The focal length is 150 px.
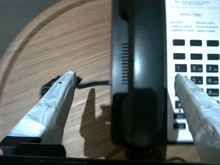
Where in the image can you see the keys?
[196,68]

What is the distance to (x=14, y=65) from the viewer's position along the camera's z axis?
0.692 ft

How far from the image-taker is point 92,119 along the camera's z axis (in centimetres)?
21.0

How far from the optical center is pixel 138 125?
0.155 m

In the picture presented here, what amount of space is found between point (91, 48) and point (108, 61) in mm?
31

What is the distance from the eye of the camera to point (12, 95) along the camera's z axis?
0.206 meters

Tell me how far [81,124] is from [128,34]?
0.135 meters

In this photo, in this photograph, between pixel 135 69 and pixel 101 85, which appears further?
pixel 101 85

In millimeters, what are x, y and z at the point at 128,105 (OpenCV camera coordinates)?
(20, 25, 163)

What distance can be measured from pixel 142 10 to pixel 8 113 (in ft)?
0.714

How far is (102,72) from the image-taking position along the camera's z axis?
0.216m

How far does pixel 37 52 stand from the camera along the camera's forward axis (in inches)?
8.48

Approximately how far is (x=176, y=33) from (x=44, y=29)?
183 mm

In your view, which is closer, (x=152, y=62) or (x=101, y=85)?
(x=152, y=62)

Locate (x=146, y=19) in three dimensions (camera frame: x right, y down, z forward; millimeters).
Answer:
(42, -72, 168)

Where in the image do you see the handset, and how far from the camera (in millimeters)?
(145,75), 163 millimeters

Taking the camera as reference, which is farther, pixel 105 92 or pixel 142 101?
pixel 105 92

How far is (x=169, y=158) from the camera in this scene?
0.200 metres

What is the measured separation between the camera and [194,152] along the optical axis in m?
0.201
